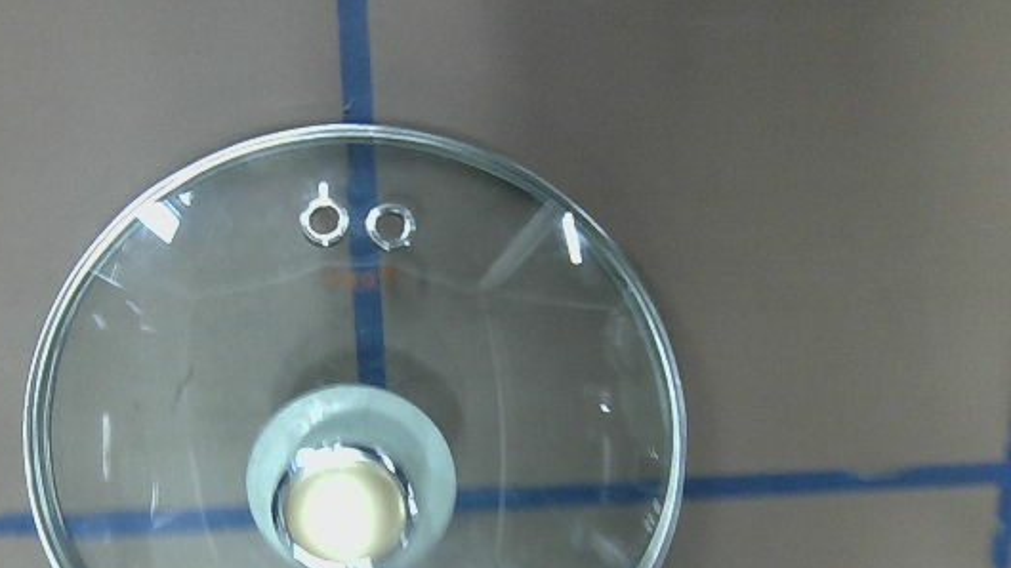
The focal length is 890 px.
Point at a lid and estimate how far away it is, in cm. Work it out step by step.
Pixel: (355, 406)
Edges: (25, 436), (683, 436)
Span in pixels = 683 - 25 = 658 px
Actual span: about 22.4 cm
Distance = focal length * actual span / span in pixels = 890 * 22.4 / 658 = 30.3 cm
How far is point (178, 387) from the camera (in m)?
0.30
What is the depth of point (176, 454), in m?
0.30
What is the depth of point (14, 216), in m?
0.28
